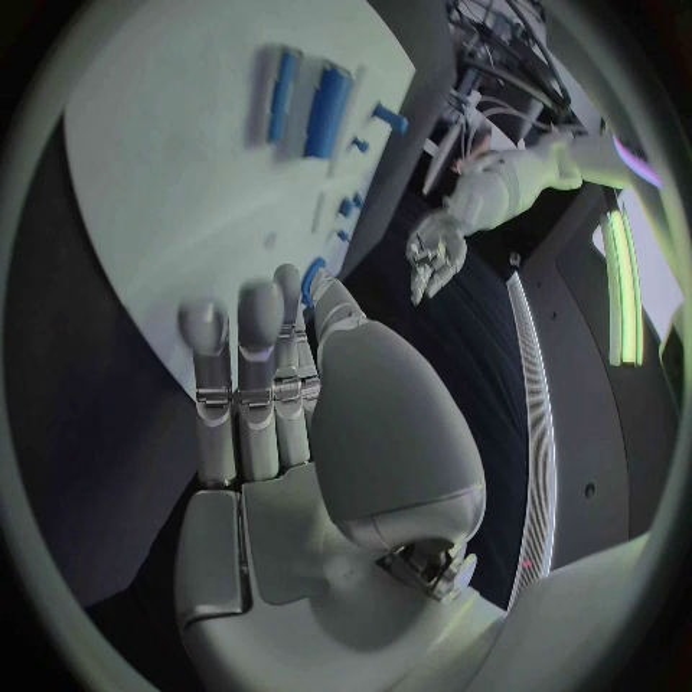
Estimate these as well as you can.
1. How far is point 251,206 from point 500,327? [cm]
228.9
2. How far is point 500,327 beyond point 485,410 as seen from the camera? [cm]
55.6
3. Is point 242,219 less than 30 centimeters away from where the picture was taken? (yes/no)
Yes.
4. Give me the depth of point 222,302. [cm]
16.7
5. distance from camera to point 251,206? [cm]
13.7
